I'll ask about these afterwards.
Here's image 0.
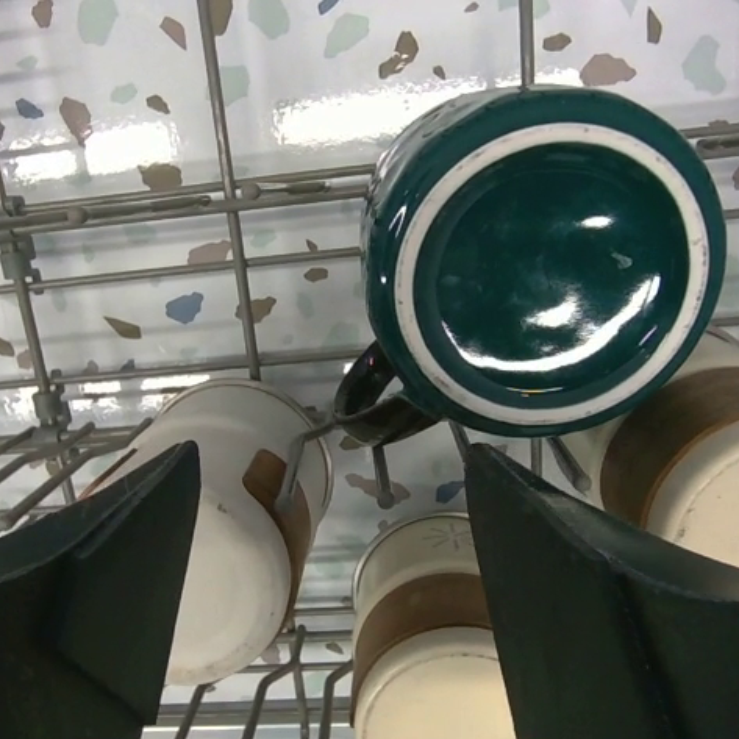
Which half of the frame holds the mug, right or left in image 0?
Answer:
Right
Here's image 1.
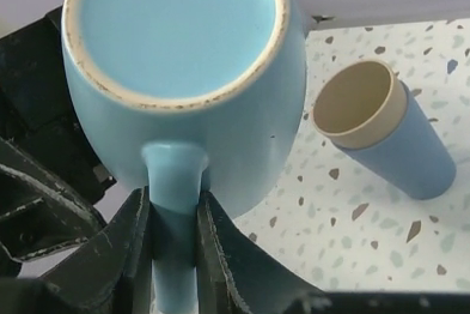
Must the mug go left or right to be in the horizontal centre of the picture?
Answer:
Left
